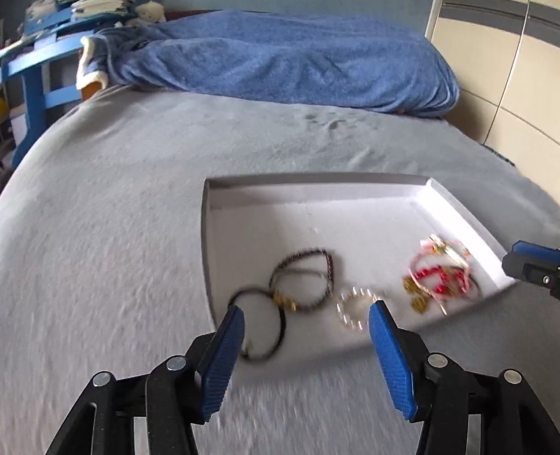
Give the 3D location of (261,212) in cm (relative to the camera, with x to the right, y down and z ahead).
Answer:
(-1.9, -1.5, 28.2)

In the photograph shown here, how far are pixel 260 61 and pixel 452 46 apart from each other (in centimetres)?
150.2

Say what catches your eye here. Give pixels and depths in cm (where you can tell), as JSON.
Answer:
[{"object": "black hair tie", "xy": [260, 326]}, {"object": "shallow white tray", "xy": [308, 192], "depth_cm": 29.7}, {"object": "blue blanket", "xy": [290, 62], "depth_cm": 76.3}, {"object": "dark beaded bracelet", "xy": [308, 266]}, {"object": "pearl bracelet", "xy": [354, 308]}]

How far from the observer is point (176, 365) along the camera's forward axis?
7.2cm

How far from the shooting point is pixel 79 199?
0.885ft

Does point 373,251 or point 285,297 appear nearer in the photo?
point 285,297

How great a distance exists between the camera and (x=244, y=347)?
0.540 ft

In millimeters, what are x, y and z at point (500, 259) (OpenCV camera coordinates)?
(243, 33, 226)

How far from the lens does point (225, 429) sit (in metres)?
0.122

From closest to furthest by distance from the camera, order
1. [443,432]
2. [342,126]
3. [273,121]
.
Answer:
1. [443,432]
2. [273,121]
3. [342,126]

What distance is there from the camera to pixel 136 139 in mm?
418

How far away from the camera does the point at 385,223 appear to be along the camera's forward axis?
0.291 m

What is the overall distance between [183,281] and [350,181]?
211 mm

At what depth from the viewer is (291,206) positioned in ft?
0.974

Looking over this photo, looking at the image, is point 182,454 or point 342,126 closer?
point 182,454

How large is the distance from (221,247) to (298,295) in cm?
8.2

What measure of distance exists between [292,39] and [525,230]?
3.147ft

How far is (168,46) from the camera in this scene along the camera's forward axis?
68.6 centimetres
